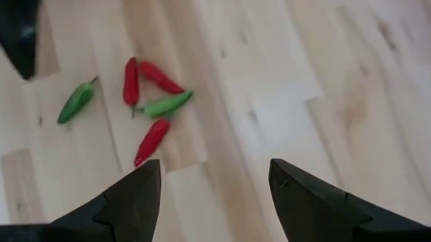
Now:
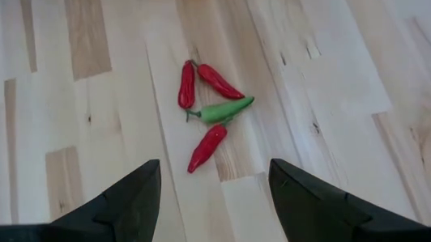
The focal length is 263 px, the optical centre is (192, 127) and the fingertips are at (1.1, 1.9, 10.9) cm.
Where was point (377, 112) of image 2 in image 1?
[309, 97]
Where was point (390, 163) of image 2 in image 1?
[321, 146]
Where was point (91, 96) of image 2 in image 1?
[40, 98]
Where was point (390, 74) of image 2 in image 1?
[320, 62]
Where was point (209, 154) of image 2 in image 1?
[153, 148]
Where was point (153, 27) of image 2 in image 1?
[98, 27]
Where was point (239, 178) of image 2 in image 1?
[183, 168]
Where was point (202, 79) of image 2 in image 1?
[145, 76]
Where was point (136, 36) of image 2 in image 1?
[82, 38]
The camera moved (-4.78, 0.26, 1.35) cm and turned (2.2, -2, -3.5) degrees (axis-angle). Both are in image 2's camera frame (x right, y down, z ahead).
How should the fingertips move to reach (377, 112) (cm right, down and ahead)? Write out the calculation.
Same point in image 1: (309, 97)
Lens distortion: small
With the camera's turn undone = (309, 97) rotated by (-2.2, 2, 3.5) degrees = (321, 114)
Shift in x = 321 − 377 = -56 px
Pixels from centre = 321 − 192 = 129 px
Depth = (focal length × move right − pixels from centre × move ahead) ÷ shift = (263 × (-4.78) − 129 × 1.35) ÷ (-56) = (-1257.14 − 174.15) ÷ (-56) = -1431.29 ÷ (-56) = 25.6 cm
Right of the camera ≈ 18.2 cm
Down from the camera ≈ -1.5 cm
From the fingertips = (right, down, depth) − fingertips = (18.2, -1.5, 25.6) − (1.1, 1.9, 10.9) = (17.1, -3.4, 14.7) cm
Between the fingers? no
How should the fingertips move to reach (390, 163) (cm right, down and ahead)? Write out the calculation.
Same point in image 1: (321, 146)
Lens distortion: small
With the camera's turn undone = (321, 146) rotated by (-2.2, 2, 3.5) degrees = (331, 165)
Shift in x = 331 − 390 = -59 px
Pixels from centre = 331 − 192 = 139 px
Depth = (focal length × move right − pixels from centre × move ahead) ÷ shift = (263 × (-4.78) − 139 × 1.35) ÷ (-59) = (-1257.14 − 187.65) ÷ (-59) = -1444.79 ÷ (-59) = 24.5 cm
Right of the camera ≈ 18.6 cm
Down from the camera ≈ 3.5 cm
From the fingertips = (right, down, depth) − fingertips = (18.6, 3.5, 24.5) − (1.1, 1.9, 10.9) = (17.5, 1.6, 13.6) cm
Between the fingers? no
